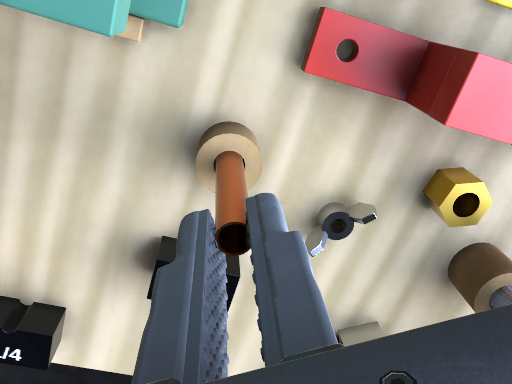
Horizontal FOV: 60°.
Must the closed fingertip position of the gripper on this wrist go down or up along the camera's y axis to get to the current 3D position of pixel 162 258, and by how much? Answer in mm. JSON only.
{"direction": "down", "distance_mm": 21}

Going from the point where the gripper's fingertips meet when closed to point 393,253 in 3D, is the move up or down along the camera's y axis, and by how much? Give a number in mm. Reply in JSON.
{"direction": "down", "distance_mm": 23}

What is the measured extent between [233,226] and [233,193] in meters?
0.012

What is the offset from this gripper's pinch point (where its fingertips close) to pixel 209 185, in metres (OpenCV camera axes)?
(-0.014, -0.015, 0.053)

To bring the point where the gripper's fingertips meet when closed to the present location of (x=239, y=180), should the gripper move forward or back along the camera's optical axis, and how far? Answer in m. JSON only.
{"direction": "forward", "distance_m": 0.019}

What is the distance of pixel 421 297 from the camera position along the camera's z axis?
0.878ft

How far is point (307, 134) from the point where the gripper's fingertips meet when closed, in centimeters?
8.5

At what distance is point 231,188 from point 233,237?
1.9 cm

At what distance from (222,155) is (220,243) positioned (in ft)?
0.206

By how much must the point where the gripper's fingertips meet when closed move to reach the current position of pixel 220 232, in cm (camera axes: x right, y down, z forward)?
(-0.5, 0.2, -0.1)

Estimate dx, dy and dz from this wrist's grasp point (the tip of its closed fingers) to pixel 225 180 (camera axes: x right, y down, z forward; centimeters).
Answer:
(-0.5, -1.7, 1.8)

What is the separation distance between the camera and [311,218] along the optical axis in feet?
0.784

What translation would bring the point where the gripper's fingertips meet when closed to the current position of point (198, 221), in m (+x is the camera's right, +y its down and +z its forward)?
(-0.011, -0.003, -0.011)

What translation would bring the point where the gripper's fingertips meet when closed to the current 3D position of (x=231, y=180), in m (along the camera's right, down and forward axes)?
(-0.002, -0.017, 0.017)

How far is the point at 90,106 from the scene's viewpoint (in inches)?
8.09

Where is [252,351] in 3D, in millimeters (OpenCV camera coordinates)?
(-2, 100, 275)

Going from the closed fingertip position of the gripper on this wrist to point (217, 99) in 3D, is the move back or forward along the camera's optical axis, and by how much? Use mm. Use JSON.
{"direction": "forward", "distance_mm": 56}

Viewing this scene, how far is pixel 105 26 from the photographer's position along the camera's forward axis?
113mm

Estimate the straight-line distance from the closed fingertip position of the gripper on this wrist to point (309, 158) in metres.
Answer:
0.085

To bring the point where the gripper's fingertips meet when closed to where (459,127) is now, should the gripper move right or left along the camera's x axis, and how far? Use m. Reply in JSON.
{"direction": "right", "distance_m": 0.086}
